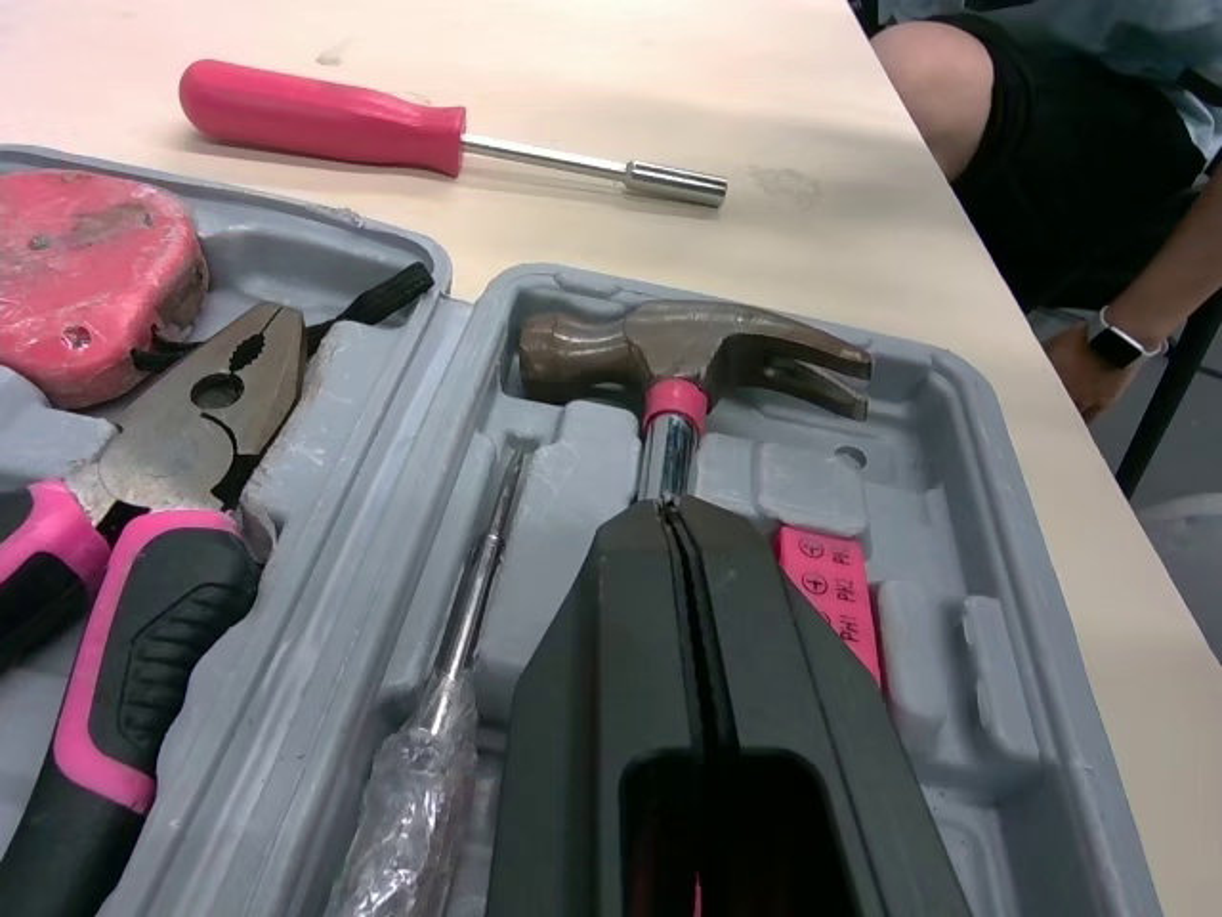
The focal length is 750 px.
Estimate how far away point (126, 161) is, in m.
0.215
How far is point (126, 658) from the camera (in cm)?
10.0
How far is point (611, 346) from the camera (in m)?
0.159
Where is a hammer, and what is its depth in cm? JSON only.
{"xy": [688, 360], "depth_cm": 15.8}
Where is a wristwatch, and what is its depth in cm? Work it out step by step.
Location: (1117, 341)
Opposite edges: (1089, 325), (1144, 359)
Span in the image = sqrt((1144 - 1089)**2 + (359 - 325)**2) = 65 px
Actual span ~ 7.0 cm
Depth = focal length * actual span / span in the image = 750 * 7.0 / 65 = 80.8 cm
